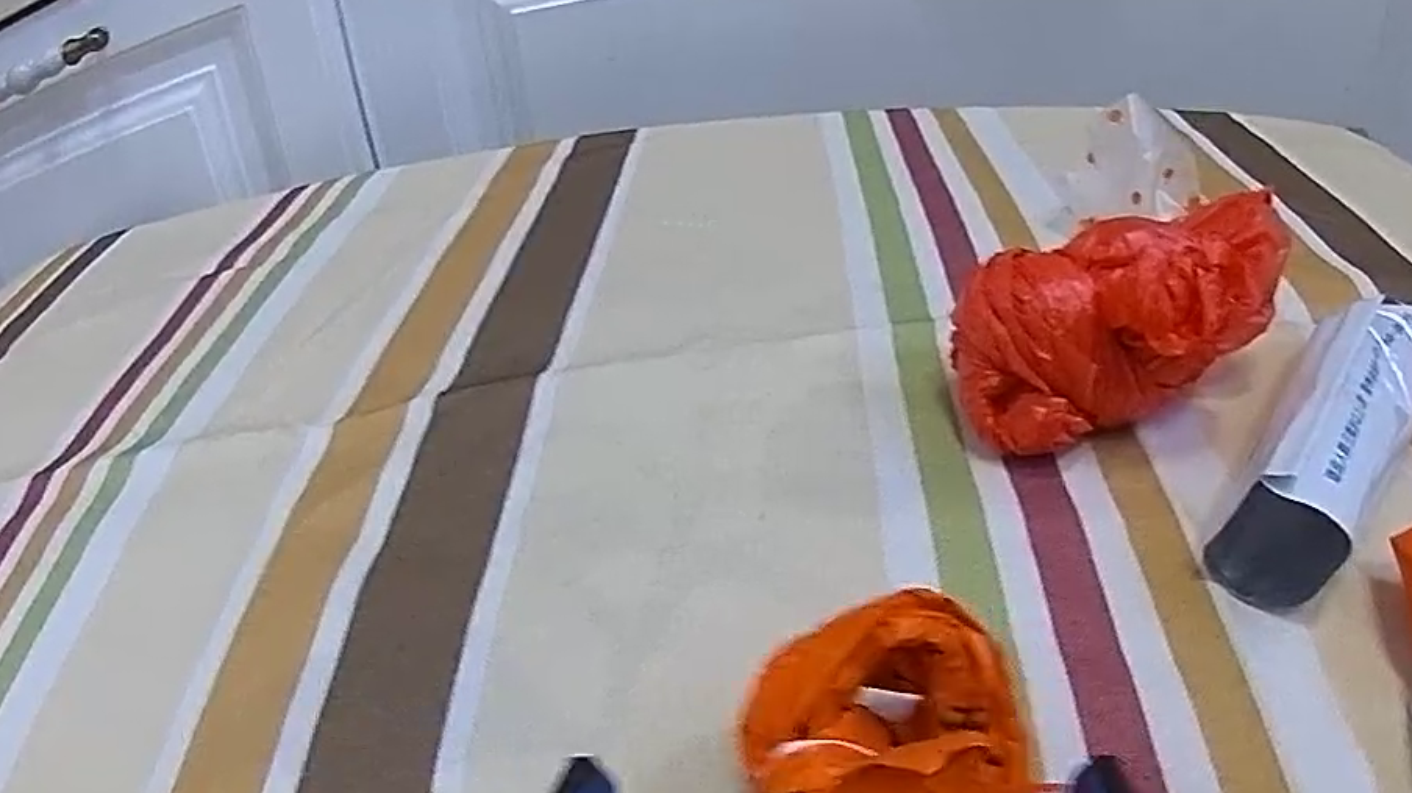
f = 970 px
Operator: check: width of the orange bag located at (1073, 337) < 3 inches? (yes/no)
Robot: yes
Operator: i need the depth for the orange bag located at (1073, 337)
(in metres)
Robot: 0.202 metres
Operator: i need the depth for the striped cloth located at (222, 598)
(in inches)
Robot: 7.9 inches
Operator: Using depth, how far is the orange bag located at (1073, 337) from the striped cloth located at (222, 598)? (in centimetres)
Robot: 21.0 centimetres
